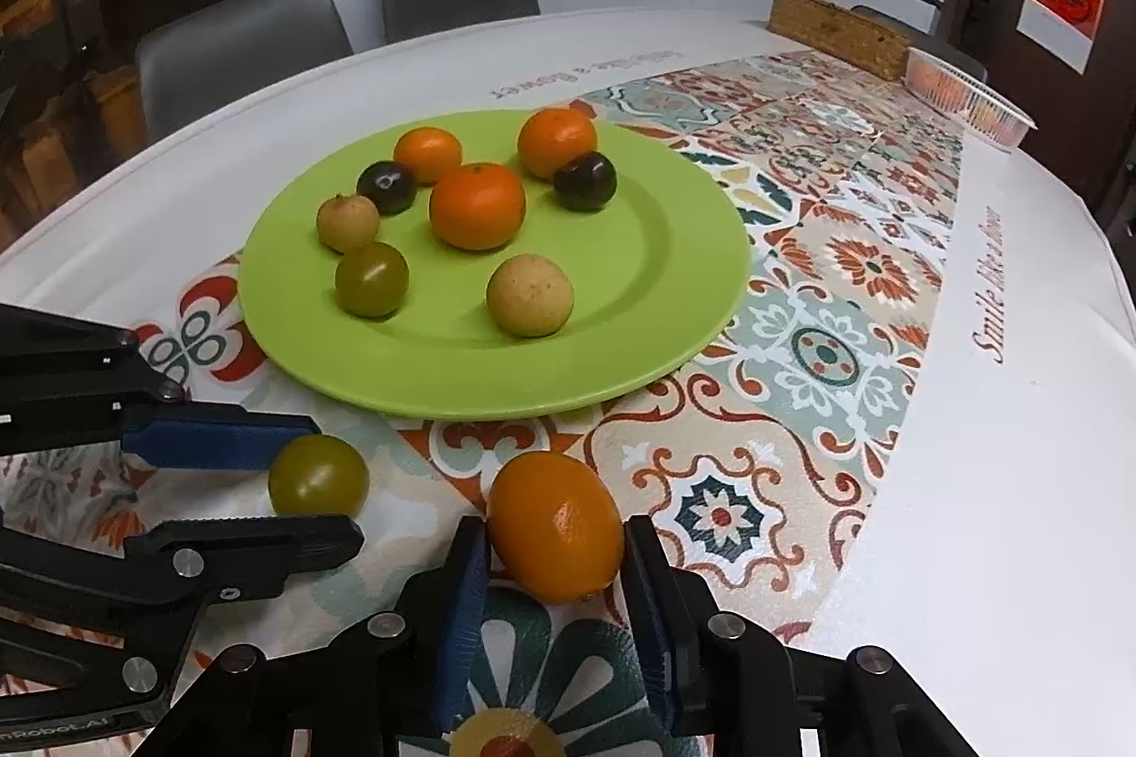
Query: From this photo, how wide is the orange located at (554, 523)?
a: 13.3 cm b: 2.8 cm c: 7.9 cm d: 4.7 cm
Result: b
Query: Need depth of the orange located at (554, 523) from the camera.
a: 10.4 cm b: 17.1 cm
Result: a
Query: Which is closer to where the photo was taken from, the yellowish fruit located at (531, 297) or the green plate?
a: the yellowish fruit b: the green plate
Result: a
